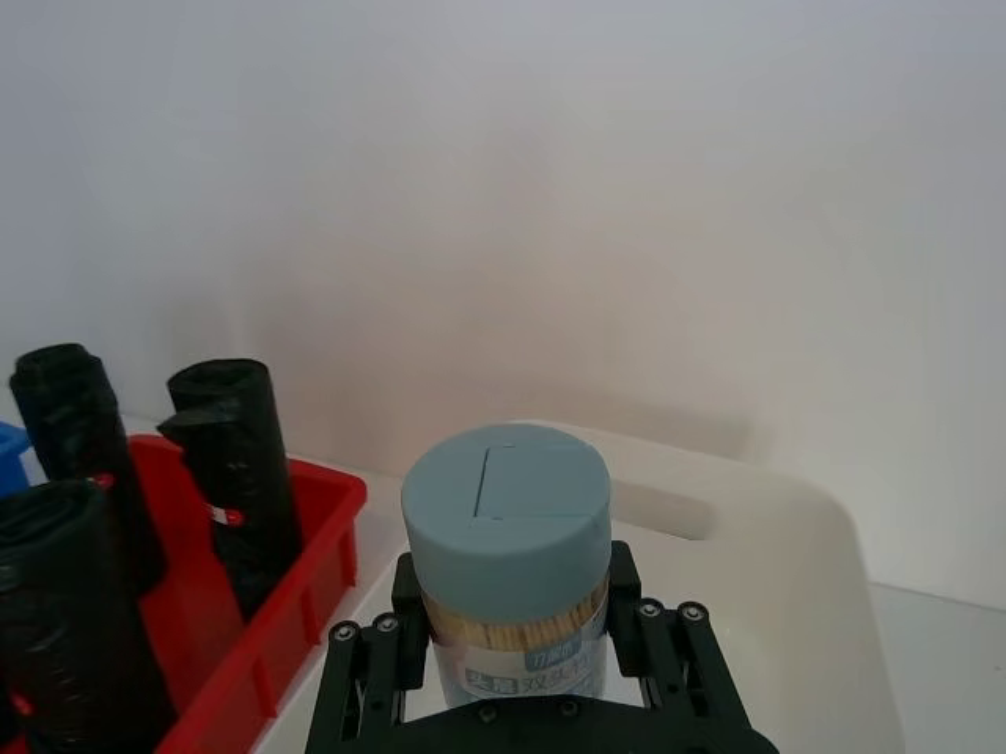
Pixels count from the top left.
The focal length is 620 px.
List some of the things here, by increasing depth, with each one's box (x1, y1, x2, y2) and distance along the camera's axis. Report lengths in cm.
black garbage bag roll: [0, 481, 176, 754], 22.4 cm
red plastic bin: [130, 435, 366, 754], 26.3 cm
black garbage bag roll: [159, 360, 302, 620], 29.1 cm
black garbage bag roll: [9, 344, 167, 594], 31.0 cm
white plastic bin: [259, 424, 905, 754], 34.4 cm

